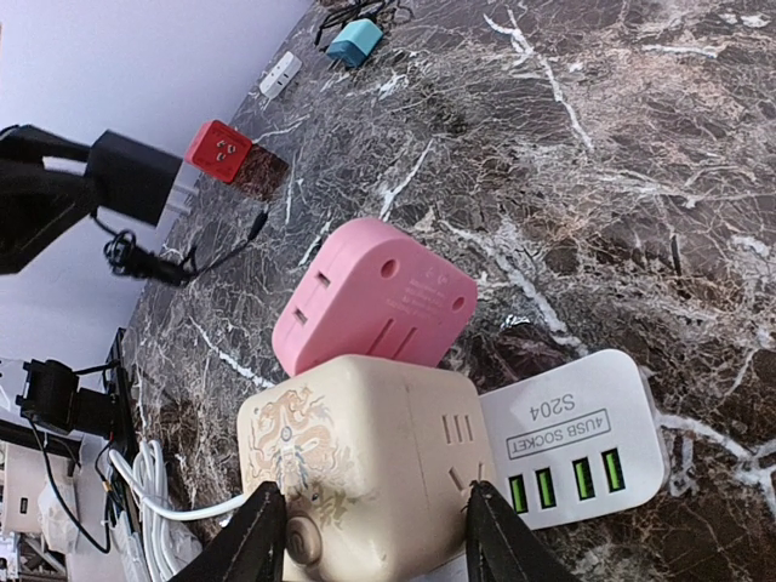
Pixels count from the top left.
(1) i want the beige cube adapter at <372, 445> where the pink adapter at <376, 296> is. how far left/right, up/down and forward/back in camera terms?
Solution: 1 mm to the right, then 32 mm up, then 34 mm forward
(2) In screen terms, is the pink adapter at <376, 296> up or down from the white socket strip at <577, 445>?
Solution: up
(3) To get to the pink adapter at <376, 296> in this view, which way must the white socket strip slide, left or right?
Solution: left
